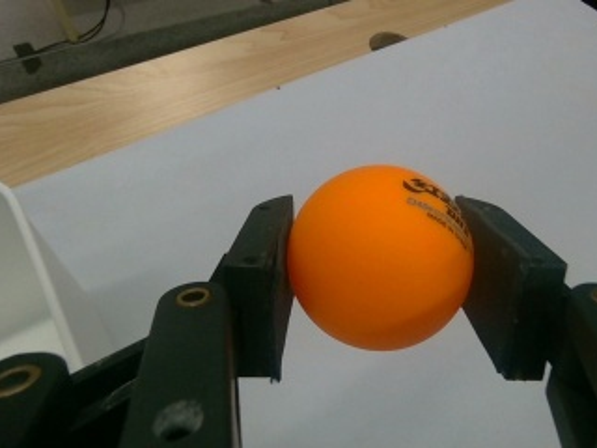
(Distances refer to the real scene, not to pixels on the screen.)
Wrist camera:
Can you measure the spot at x=476, y=394 to the spot at x=314, y=60? Answer: 318 mm
What depth would a depth sensor at the camera report for the orange ball at x=381, y=256? Answer: 77 mm
Can you tell how far the spot at x=476, y=394 is from the camera? Answer: 217 mm
Say which is more distant from the camera: the spot at x=510, y=426 or the spot at x=314, y=60. Answer: the spot at x=314, y=60
Which object, the spot at x=413, y=273 or the spot at x=467, y=133, has more distance to the camera? Answer: the spot at x=467, y=133
